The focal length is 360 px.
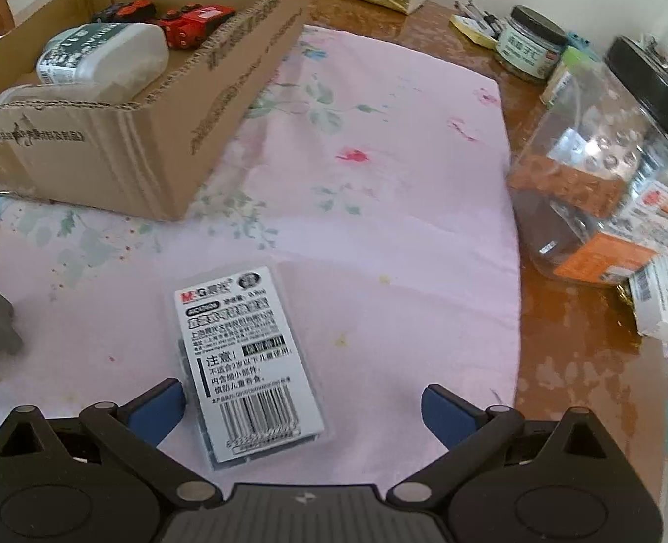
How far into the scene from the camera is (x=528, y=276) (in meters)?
0.201

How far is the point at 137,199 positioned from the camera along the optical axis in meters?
0.154

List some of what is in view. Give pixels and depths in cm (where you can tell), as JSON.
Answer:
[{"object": "black lid", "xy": [664, 103]}, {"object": "small jar", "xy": [529, 46], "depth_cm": 30.3}, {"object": "clear labelled refill box", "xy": [251, 361]}]

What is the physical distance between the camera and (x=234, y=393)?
14.3cm

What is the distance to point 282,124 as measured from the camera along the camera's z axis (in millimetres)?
226

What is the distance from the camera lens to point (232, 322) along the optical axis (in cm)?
15.7

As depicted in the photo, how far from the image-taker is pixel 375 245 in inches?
7.51

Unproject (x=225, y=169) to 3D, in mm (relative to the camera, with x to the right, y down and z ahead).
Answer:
(-61, -59, 199)

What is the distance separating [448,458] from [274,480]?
0.302 feet

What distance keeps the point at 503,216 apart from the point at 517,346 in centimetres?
8.6

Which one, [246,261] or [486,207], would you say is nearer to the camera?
[246,261]

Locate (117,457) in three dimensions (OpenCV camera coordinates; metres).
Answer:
(-0.044, 0.037, 0.058)

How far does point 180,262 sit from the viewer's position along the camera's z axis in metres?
0.169

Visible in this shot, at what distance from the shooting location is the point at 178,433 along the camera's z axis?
131mm

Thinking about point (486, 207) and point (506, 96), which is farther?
point (506, 96)

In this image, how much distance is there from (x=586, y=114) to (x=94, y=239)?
0.286 m

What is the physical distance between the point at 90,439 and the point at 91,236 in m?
0.137

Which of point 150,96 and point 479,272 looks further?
point 479,272
